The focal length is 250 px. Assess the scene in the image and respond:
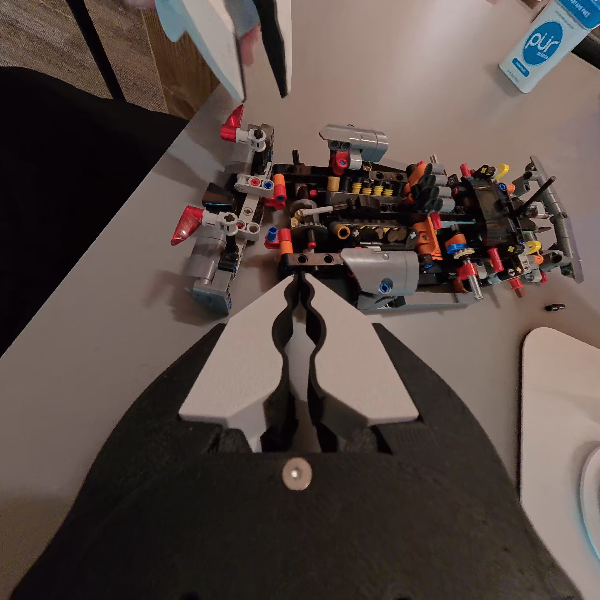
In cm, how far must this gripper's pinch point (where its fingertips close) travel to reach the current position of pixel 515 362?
18.0

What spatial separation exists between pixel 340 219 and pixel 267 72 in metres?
0.173

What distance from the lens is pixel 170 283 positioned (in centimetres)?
15.3

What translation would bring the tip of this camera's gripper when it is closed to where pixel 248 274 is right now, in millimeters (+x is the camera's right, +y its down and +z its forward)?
(-34, -2, 13)

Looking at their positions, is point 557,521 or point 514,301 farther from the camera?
point 514,301

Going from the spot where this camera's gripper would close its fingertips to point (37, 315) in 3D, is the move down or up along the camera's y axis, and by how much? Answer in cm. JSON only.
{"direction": "down", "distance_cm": 2.3}

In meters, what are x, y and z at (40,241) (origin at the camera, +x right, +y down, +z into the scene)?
(-0.163, -0.037, 0.158)

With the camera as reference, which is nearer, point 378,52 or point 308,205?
point 308,205

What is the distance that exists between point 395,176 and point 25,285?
0.238 m

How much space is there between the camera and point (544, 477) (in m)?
0.167

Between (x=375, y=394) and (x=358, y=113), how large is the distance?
25.8 cm

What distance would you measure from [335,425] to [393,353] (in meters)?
0.029

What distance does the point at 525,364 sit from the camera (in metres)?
0.189

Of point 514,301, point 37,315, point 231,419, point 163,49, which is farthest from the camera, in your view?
point 163,49

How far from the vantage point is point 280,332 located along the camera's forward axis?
0.323 ft

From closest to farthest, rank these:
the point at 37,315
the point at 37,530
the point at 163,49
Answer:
1. the point at 37,530
2. the point at 37,315
3. the point at 163,49

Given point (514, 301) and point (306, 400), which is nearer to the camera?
point (306, 400)

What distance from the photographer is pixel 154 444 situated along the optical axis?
2.26 inches

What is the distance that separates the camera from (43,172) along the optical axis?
0.179m

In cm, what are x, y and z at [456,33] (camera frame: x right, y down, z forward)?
(19.4, -33.0, 31.2)

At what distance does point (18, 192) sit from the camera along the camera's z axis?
169 mm

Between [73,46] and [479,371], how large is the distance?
1.803 metres

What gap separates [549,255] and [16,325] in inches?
13.84

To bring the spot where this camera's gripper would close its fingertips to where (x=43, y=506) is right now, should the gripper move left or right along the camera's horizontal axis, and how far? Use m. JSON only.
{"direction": "left", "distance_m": 0.115}

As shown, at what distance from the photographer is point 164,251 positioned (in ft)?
0.516

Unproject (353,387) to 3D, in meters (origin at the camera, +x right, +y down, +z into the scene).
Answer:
(0.015, 0.025, 0.071)

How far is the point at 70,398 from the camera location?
12.6 centimetres
